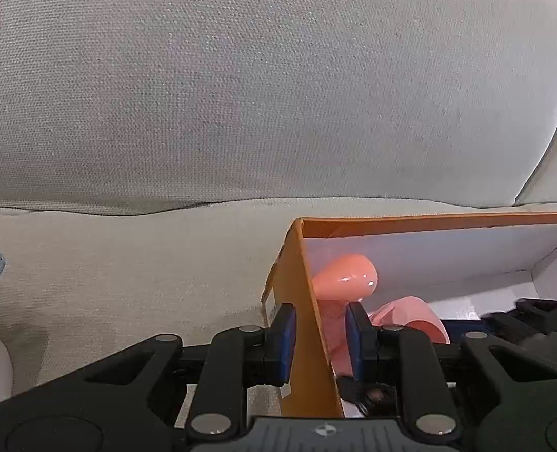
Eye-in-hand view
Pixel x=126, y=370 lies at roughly 8.2 cm from the camera.
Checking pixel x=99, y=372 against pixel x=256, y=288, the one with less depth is pixel x=99, y=372.
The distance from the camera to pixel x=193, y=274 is 27.8 cm.
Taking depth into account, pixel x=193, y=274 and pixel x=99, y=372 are 20.2 cm apart.
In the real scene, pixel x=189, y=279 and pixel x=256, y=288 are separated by 5.1 cm, point to point.
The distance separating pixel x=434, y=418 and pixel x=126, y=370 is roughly 6.9 cm.
